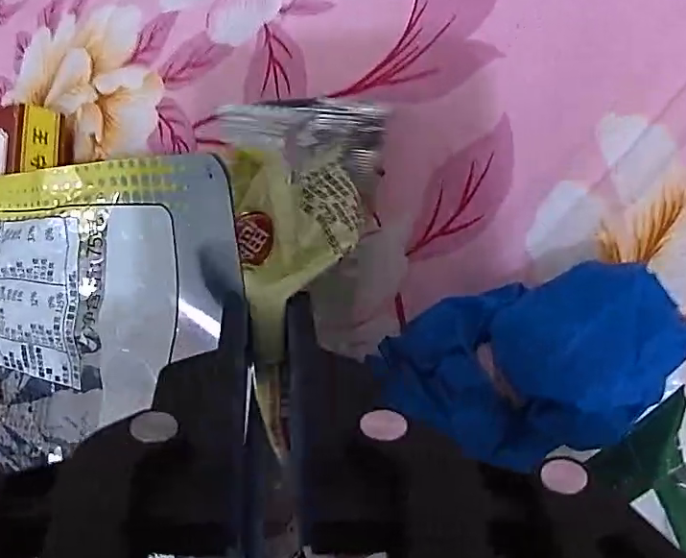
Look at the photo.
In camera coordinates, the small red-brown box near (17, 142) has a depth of 8.1 inches.
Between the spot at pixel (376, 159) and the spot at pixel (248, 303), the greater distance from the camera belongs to the spot at pixel (376, 159).
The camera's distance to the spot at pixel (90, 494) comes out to 2.7 inches.
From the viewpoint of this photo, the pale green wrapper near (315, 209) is 5.3 inches away.
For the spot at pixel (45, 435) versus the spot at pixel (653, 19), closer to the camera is the spot at pixel (653, 19).
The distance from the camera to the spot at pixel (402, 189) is 6.5 inches.
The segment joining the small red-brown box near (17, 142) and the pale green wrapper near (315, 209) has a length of 5.8 inches.
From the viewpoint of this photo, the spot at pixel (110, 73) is 9.0 inches away.
